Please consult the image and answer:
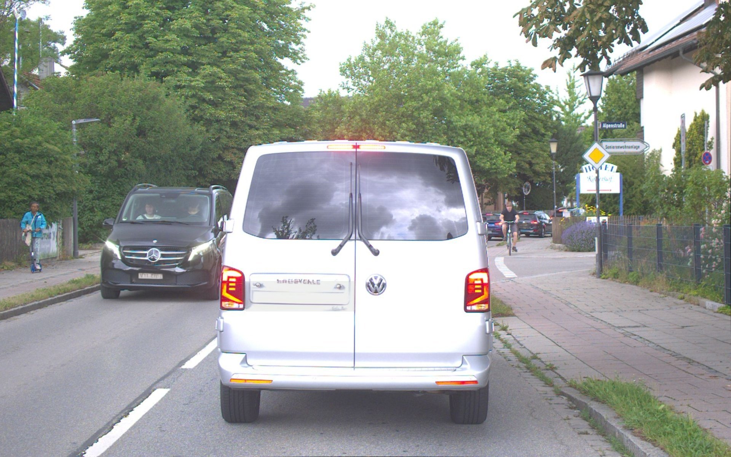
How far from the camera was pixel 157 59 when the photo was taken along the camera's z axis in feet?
180

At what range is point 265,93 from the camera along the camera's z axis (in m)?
56.8

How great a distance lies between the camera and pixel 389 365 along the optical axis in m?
8.27

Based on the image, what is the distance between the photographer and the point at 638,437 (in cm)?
822

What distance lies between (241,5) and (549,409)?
1881 inches

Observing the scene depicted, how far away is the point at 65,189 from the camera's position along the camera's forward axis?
30944mm

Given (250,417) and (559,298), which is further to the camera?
(559,298)

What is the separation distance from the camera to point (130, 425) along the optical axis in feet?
30.0

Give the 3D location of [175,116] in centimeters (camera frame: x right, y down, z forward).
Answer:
(-623, -354, 4330)

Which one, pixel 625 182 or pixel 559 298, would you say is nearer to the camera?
pixel 559 298

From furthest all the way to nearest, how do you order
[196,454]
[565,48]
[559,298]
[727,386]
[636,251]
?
[636,251] → [559,298] → [565,48] → [727,386] → [196,454]

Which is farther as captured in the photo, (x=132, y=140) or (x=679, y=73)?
(x=679, y=73)

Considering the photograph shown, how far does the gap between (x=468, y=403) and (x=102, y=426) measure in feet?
8.64

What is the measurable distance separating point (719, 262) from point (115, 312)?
894 centimetres

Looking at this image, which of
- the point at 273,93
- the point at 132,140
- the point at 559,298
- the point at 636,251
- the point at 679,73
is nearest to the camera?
the point at 559,298

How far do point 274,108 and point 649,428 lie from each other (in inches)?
1930

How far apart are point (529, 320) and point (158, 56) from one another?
40076 millimetres

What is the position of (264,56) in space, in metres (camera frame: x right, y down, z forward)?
(-4.20, -7.09, 55.71)

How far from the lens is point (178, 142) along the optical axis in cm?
4645

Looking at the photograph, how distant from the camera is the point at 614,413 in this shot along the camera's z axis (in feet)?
30.2

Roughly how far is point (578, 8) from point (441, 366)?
12.4ft

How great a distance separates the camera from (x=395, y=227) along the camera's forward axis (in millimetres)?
8333

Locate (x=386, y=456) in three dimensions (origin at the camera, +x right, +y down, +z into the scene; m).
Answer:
(0.15, 1.43, 8.06)
